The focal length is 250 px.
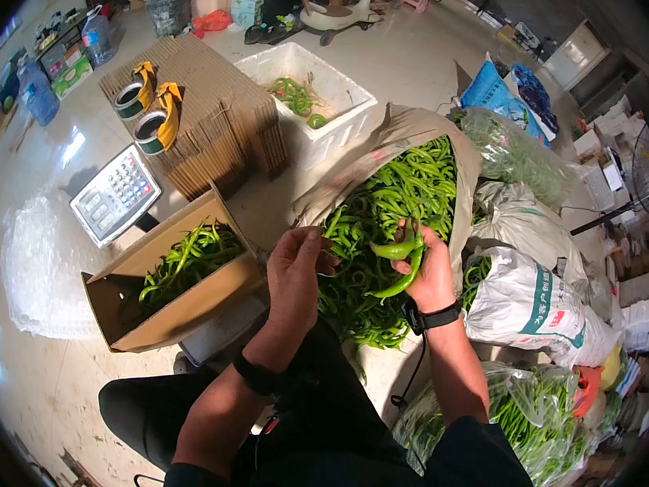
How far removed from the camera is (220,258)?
545 mm

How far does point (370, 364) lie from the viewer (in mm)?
795

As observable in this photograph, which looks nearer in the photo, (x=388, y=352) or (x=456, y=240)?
(x=456, y=240)

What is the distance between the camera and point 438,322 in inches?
13.50

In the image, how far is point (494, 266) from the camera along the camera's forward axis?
0.708m

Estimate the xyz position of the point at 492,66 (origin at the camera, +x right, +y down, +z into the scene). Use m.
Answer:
(1.069, -1.112, 1.013)

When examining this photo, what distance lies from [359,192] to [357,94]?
43.7cm

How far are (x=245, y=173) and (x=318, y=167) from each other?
0.282 m

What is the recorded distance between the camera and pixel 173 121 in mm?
404

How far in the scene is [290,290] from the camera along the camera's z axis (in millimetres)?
271

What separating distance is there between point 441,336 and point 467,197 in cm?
58.6

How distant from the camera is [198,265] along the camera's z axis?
1.698 feet

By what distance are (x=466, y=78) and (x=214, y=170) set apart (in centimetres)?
191.5

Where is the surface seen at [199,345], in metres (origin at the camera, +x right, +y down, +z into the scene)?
(-0.357, 0.294, 0.607)

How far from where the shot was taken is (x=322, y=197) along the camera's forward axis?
0.817 meters

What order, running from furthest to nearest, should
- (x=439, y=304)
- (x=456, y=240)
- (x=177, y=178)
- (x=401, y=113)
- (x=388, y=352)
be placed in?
(x=401, y=113) > (x=388, y=352) > (x=456, y=240) > (x=177, y=178) > (x=439, y=304)

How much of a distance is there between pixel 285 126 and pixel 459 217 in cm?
66.2

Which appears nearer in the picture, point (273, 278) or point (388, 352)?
point (273, 278)

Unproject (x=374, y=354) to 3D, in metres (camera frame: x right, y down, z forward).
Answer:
(0.171, 0.392, 0.803)

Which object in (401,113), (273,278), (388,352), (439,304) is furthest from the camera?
(401,113)

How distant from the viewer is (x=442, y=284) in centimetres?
33.9

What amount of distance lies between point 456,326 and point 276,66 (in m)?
1.176
